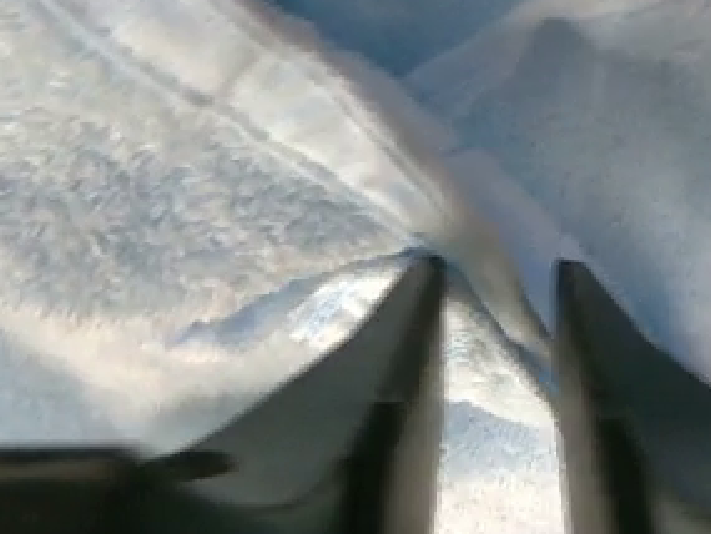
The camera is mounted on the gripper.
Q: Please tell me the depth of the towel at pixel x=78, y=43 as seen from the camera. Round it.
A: Estimated at 0.16 meters.
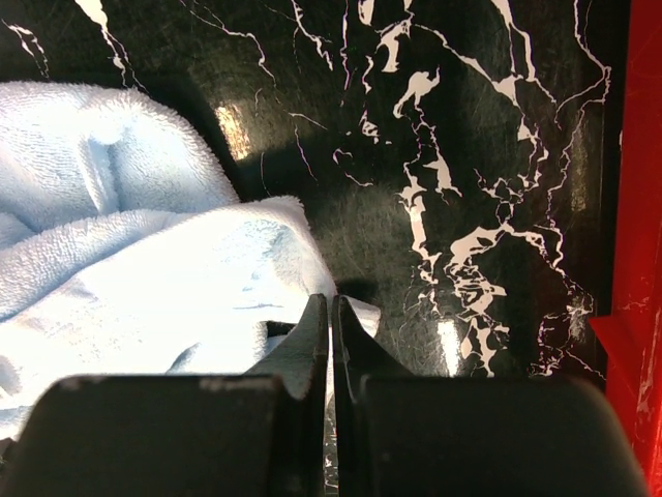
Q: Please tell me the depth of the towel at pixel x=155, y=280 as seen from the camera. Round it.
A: Estimated at 0.18 meters.
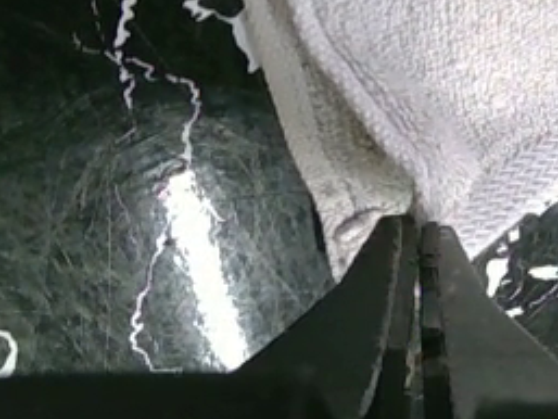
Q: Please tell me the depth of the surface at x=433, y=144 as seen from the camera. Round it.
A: Estimated at 0.16 meters.
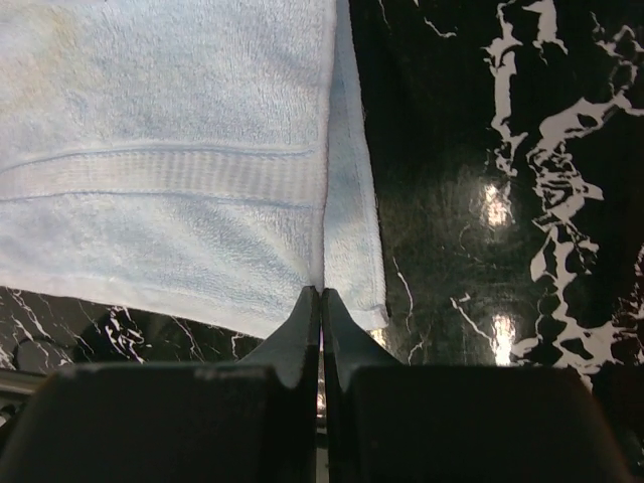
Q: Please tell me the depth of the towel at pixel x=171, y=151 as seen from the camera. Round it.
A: Estimated at 0.19 meters.
